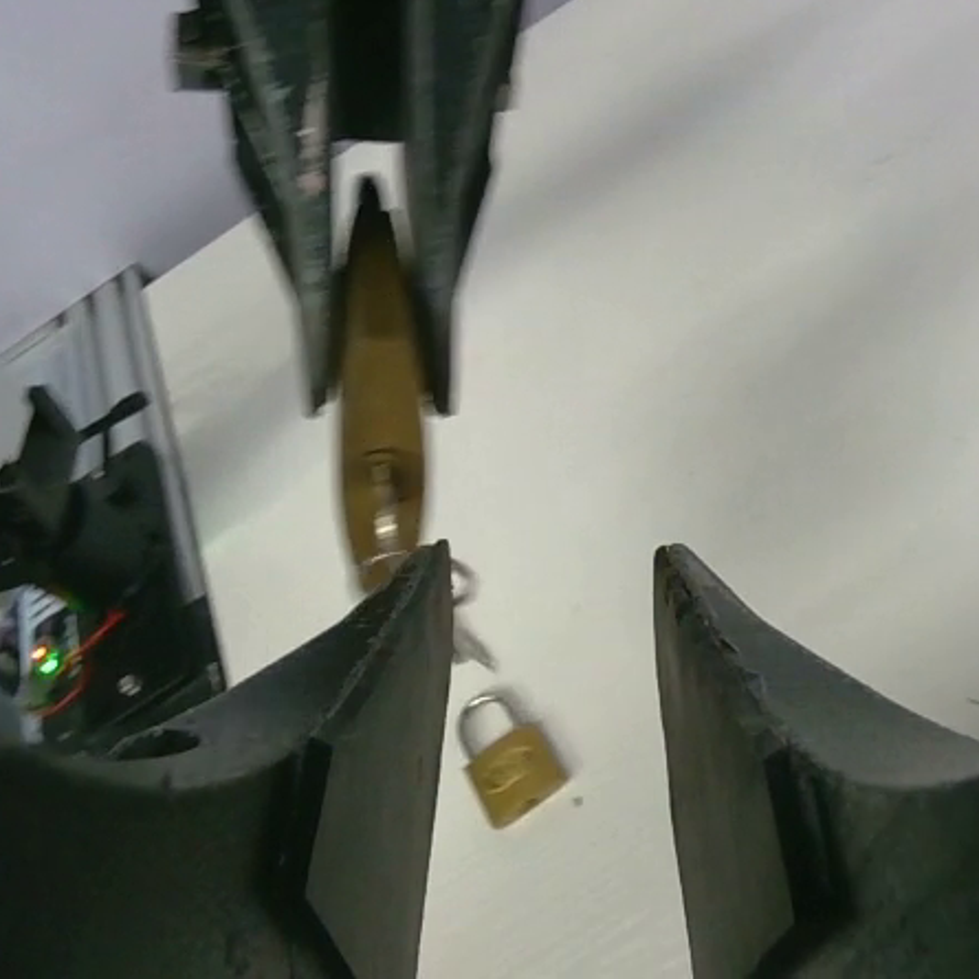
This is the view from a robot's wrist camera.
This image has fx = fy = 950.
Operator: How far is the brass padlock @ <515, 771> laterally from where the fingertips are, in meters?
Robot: The left/right gap between the gripper fingers and the brass padlock @ <515, 771> measures 0.018 meters to the left.
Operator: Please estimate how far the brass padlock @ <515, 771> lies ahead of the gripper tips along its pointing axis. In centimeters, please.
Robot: The brass padlock @ <515, 771> lies ahead of the gripper tips, along the gripper axis, by 7.2 centimeters.
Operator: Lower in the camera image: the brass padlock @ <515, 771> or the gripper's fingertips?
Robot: The brass padlock @ <515, 771> is lower in the camera image.
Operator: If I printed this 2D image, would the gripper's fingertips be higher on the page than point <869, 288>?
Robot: No.
